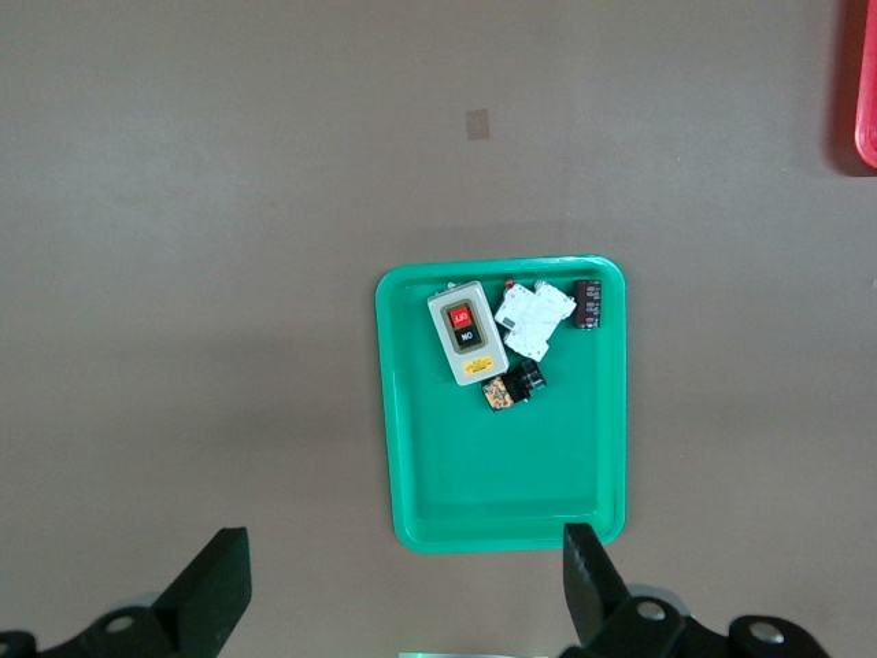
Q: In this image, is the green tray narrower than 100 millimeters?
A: no
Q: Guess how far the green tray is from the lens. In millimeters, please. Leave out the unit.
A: 624
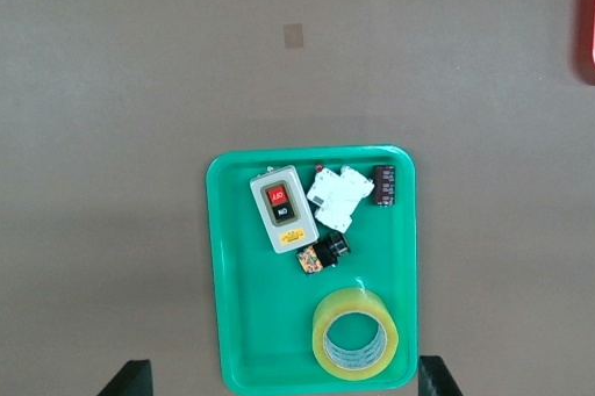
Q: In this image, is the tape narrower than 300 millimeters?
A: yes
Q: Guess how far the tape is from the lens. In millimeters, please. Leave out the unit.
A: 593
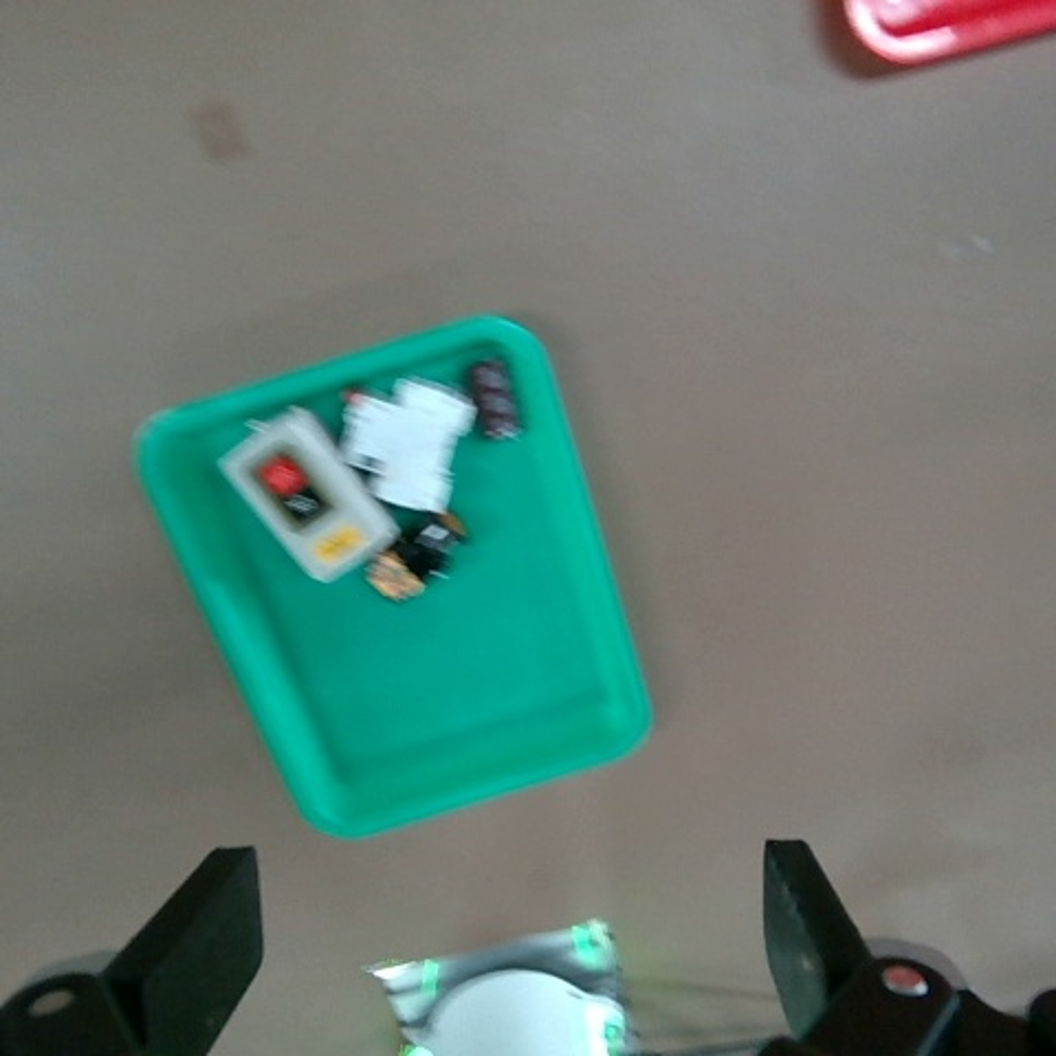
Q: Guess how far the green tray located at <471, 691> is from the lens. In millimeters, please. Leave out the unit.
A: 632
